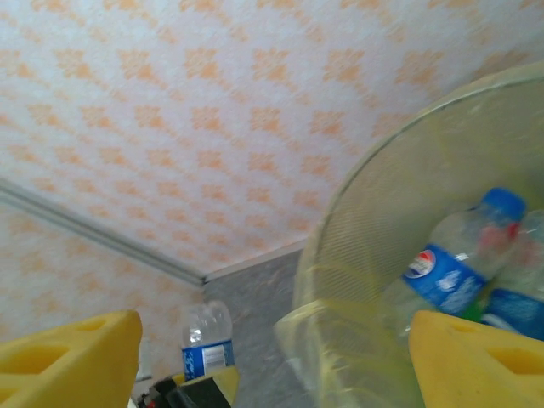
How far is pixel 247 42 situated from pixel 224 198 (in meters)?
0.342

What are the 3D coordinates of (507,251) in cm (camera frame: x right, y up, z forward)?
(19.4, -4.2, 27.6)

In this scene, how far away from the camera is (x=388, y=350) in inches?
10.87

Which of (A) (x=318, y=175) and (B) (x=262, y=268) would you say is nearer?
(A) (x=318, y=175)

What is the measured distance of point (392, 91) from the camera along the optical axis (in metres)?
0.447

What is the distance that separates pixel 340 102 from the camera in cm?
47.2

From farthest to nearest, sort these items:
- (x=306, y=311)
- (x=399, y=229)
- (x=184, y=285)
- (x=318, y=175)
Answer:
(x=184, y=285) → (x=318, y=175) → (x=399, y=229) → (x=306, y=311)

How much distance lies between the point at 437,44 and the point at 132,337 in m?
0.441

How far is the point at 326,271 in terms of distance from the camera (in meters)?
0.289

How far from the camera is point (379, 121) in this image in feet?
1.605

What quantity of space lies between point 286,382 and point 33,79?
2.113 ft

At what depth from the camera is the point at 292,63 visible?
1.418 ft

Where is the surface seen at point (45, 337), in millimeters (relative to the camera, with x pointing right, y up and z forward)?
(-51, -30, 72)

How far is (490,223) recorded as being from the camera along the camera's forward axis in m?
0.277

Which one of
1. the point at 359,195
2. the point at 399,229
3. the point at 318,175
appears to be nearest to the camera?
the point at 359,195

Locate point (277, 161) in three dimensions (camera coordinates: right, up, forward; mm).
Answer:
(4, 69, 583)

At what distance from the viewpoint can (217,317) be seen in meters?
0.403

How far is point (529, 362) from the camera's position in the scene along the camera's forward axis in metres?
0.070

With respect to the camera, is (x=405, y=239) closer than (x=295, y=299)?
No

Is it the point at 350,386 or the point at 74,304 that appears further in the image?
the point at 74,304

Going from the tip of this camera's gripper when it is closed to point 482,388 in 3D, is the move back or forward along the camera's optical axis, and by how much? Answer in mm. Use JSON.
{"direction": "back", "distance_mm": 29}

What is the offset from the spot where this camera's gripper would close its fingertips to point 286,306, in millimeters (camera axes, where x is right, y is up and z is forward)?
(21, -181, 590)

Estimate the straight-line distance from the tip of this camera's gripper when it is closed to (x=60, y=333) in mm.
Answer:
53

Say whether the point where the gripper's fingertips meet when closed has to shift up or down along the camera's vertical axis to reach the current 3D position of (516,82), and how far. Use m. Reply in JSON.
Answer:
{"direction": "up", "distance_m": 0.121}

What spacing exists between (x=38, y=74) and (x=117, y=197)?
0.986 feet

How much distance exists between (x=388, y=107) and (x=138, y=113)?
383 mm

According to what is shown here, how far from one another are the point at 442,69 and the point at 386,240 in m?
0.242
